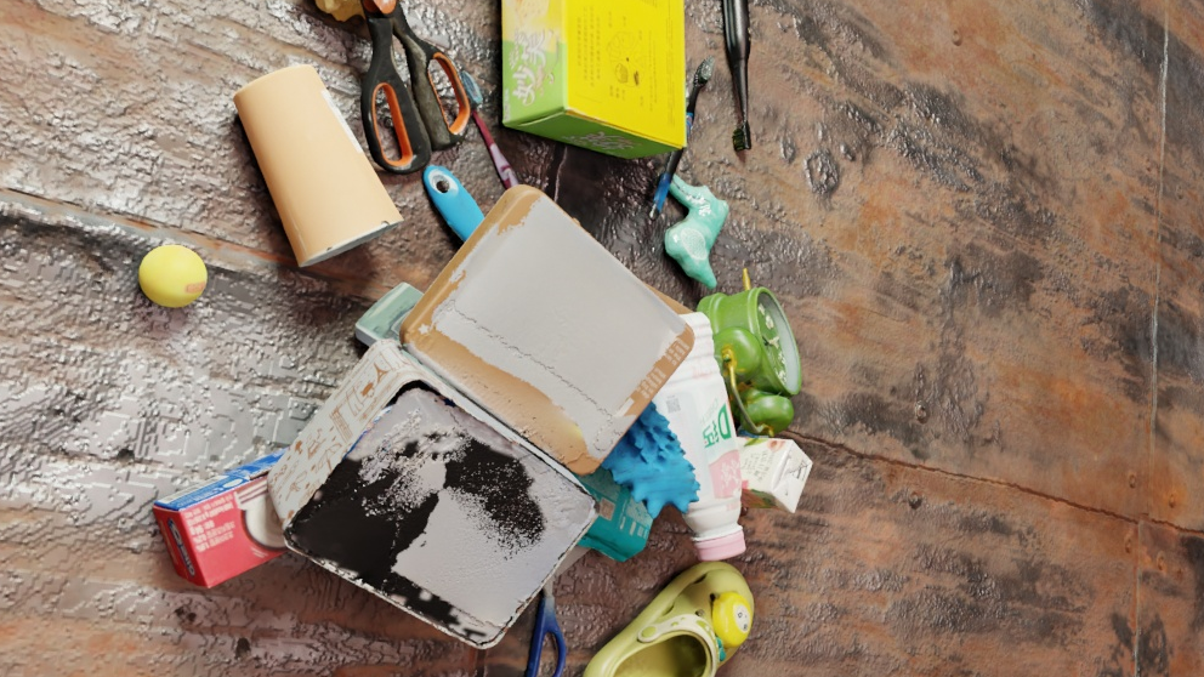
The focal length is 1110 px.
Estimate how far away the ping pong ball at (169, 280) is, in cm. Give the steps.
Edge pixels: (137, 276), (208, 276)
Actual span across the view ≈ 4.5 cm
Span in the image = 208 − 137 = 71 px
Depth = focal length × actual span ÷ span in the image = 1110 × 4.5 ÷ 71 = 70.4 cm
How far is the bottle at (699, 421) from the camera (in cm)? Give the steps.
Edge pixels: (681, 314), (743, 553)
Actual span across the view ≈ 20.0 cm
Span in the image = √((743 − 681)² + (553 − 314)²) = 247 px
Depth = focal length × actual span ÷ span in the image = 1110 × 20.0 ÷ 247 = 89.9 cm
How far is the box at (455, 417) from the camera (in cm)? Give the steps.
Edge pixels: (622, 262), (358, 587)
Actual span across the view ≈ 27.1 cm
Span in the image = √((622 − 358)² + (587 − 262)²) = 419 px
Depth = focal length × actual span ÷ span in the image = 1110 × 27.1 ÷ 419 = 71.8 cm
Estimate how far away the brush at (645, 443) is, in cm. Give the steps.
Edge pixels: (435, 164), (659, 510)
Actual span across the view ≈ 31.1 cm
Span in the image = √((659 − 435)² + (510 − 164)²) = 412 px
Depth = focal length × actual span ÷ span in the image = 1110 × 31.1 ÷ 412 = 83.8 cm
